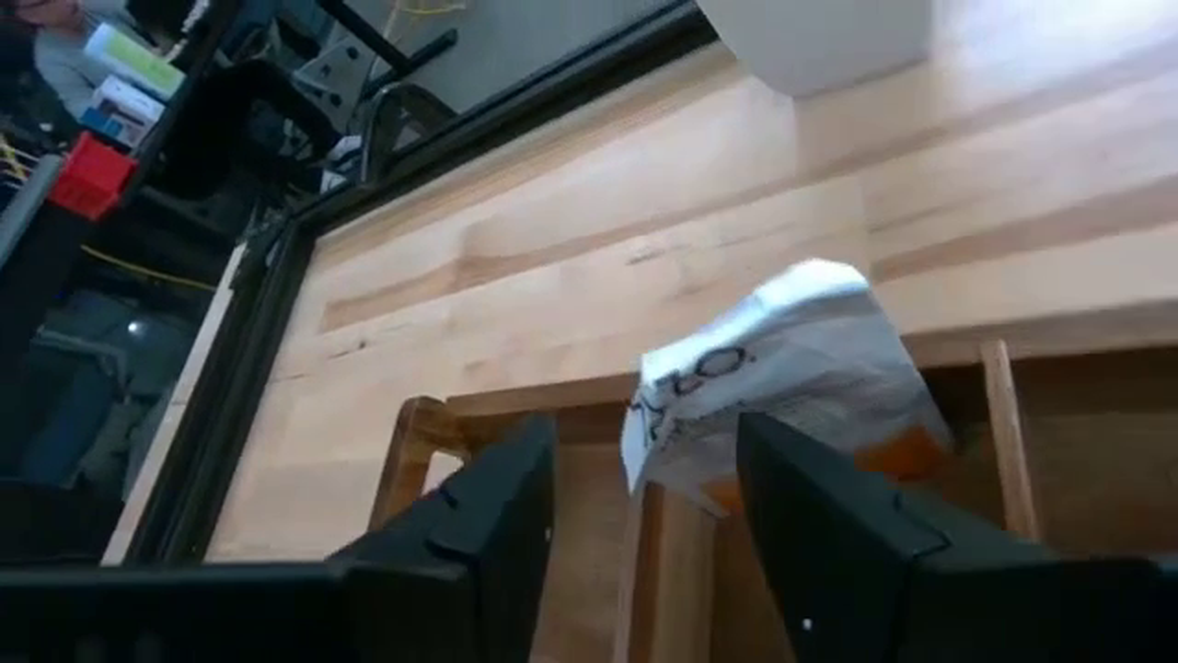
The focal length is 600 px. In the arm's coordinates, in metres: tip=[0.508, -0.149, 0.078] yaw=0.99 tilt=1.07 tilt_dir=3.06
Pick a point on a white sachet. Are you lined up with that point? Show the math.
White sachet: pixel (783, 398)
Spot straight below the gripper: (665, 441)
Error right in the picture ≈ 0.021 m
Error up in the picture ≈ 0.005 m
Picture right, in the arm's axes = (cos(yaw), sin(yaw)) = (cos(0.99), sin(0.99)) = (0.549, 0.836)
Picture up, in the arm's axes = (-sin(yaw), cos(yaw)) = (-0.836, 0.549)
Move = error right × picture right + error up × picture up = 0.021 × (0.549, 0.836) + 0.005 × (-0.836, 0.549) = (0.007, 0.020) m
Target = tip + move = (0.508, -0.149) + (0.007, 0.020) = (0.515, -0.129) m
Length of the move = √(0.007² + 0.020²) = 0.021 m
Lined up (within 0.02 m)? 0.021 ≥ 0.02, so no
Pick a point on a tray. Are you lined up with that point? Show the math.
Tray: pixel (427, 442)
Spot straight below the gripper: (665, 441)
Error right in the picture ≈ -0.101 m
Error up in the picture ≈ 0.026 m
Picture right, in the arm's axes = (cos(yaw), sin(yaw)) = (cos(0.99), sin(0.99)) = (0.549, 0.836)
Picture up, in the arm's axes = (-sin(yaw), cos(yaw)) = (-0.836, 0.549)
Move = error right × picture right + error up × picture up = -0.101 × (0.549, 0.836) + 0.026 × (-0.836, 0.549) = (-0.077, -0.070) m
Target = tip + move = (0.508, -0.149) + (-0.077, -0.070) = (0.431, -0.219) m
Length of the move = √((-0.077)² + (-0.070)²) = 0.104 m
Lined up (within 0.02 m)? 0.104 ≥ 0.02, so no
